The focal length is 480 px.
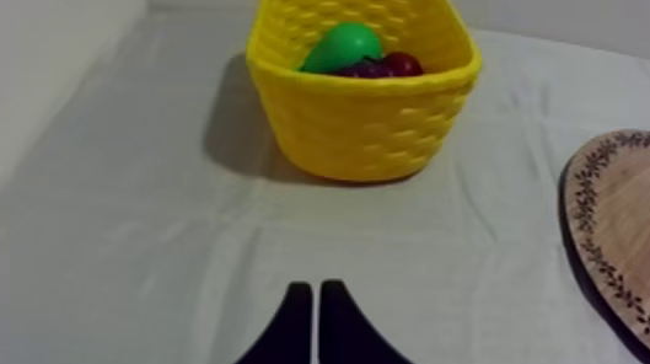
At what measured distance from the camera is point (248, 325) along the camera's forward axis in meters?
0.310

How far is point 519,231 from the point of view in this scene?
0.363 m

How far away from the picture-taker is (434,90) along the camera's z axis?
12.97 inches

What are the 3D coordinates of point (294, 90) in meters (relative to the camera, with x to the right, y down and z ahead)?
(-0.022, -0.065, 0.333)

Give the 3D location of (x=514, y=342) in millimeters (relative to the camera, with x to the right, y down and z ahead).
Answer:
(129, 109, 292)

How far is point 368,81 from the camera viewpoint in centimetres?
32.2

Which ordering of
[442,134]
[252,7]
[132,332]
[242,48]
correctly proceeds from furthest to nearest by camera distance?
[252,7] → [242,48] → [442,134] → [132,332]

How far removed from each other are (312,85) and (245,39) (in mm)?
314

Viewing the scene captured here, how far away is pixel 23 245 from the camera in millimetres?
356

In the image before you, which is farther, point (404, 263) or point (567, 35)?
point (567, 35)

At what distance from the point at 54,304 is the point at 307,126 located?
0.793 feet

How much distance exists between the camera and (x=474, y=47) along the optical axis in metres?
0.352

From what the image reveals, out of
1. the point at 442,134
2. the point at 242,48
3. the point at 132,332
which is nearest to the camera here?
the point at 132,332

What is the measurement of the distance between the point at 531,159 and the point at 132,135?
1.309 feet

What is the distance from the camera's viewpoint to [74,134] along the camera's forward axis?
1.521 feet

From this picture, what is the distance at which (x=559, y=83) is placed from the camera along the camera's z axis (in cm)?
53.1

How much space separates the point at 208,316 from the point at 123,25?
0.485m

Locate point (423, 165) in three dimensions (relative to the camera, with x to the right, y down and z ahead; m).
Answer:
(0.084, -0.014, 0.402)

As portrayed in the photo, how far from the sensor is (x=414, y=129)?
358mm

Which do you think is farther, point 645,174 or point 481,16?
point 481,16

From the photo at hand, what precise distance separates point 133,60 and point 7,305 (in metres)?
0.367

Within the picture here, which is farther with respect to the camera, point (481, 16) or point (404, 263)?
point (481, 16)

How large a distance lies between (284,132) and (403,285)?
0.151m
